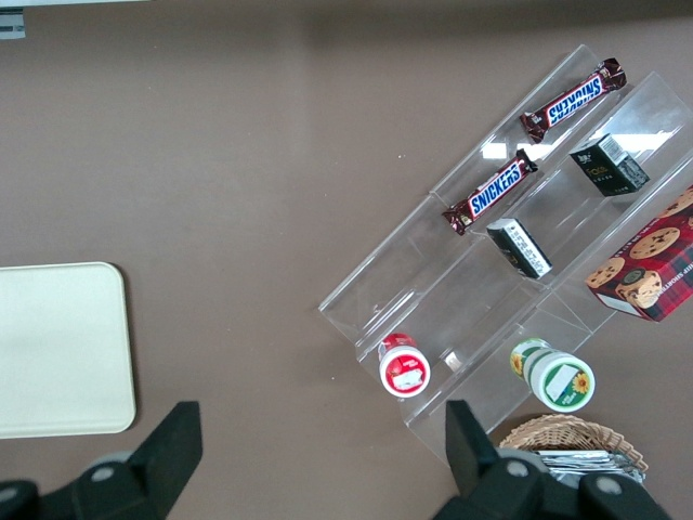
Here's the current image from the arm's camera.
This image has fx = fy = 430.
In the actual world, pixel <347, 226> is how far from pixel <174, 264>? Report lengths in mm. 253
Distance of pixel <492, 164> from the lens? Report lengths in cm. 61.2
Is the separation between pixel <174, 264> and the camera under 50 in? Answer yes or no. Yes.
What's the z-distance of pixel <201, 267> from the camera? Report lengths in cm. 62.0
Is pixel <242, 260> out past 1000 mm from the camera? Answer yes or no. No.
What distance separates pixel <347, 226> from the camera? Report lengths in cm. 61.9
